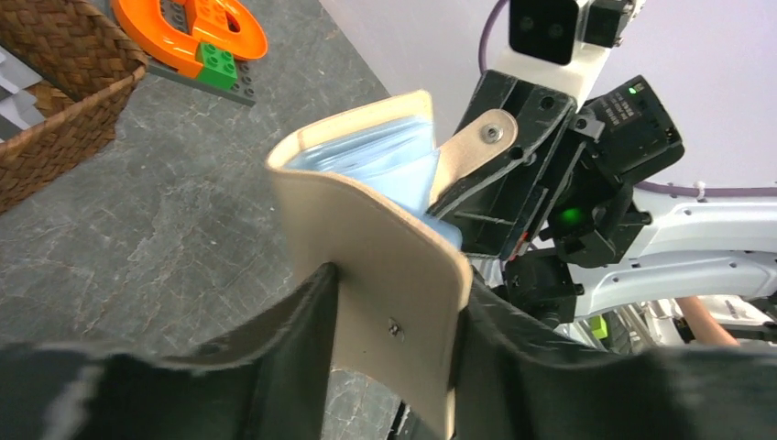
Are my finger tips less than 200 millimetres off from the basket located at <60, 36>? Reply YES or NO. NO
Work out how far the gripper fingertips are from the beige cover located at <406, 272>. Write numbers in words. Thirty-three millimetres
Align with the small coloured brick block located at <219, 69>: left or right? Left
